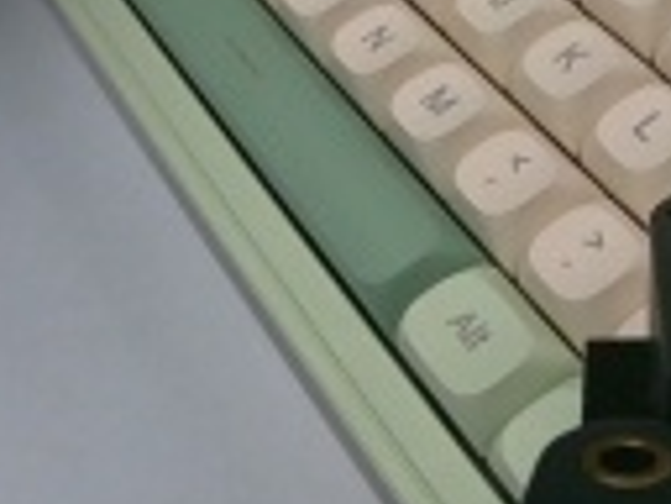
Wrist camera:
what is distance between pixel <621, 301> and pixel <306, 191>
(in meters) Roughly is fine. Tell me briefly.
Around 0.05 meters, point to point.
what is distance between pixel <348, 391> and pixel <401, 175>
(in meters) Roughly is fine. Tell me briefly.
Around 0.03 meters, point to point.
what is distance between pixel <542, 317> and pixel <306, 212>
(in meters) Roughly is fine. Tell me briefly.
Around 0.04 meters, point to point.
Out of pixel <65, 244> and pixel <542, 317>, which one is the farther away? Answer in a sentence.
Pixel <65, 244> is the more distant one.
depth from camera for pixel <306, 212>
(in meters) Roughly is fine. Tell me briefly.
Approximately 0.18 meters.
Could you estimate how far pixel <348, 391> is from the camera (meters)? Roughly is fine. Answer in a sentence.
It's about 0.16 meters away.
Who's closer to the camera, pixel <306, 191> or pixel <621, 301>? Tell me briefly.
Pixel <621, 301>.
